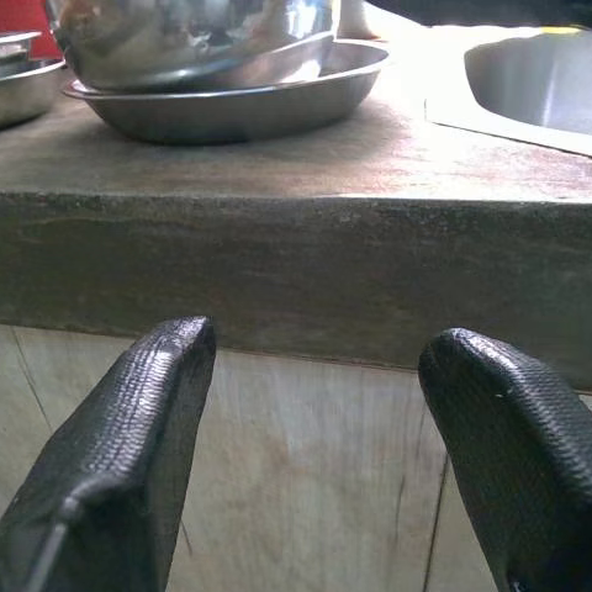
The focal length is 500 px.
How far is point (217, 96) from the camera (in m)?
0.212
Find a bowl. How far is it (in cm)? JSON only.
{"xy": [130, 46], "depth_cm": 22.2}
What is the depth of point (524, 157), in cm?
19.9
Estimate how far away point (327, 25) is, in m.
0.263
